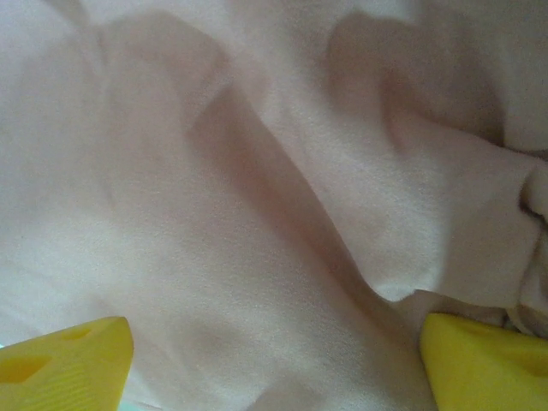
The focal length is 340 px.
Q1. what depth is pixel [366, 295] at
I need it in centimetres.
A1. Approximately 10.0 cm.

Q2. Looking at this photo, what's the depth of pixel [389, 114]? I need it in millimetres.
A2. Roughly 81 mm.

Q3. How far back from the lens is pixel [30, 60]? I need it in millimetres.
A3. The depth is 141 mm.

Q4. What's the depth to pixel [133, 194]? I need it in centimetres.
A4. About 13.3 cm from the camera.

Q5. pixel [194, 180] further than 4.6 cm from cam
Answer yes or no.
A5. Yes.

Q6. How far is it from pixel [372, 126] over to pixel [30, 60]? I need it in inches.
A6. Roughly 5.7 in.

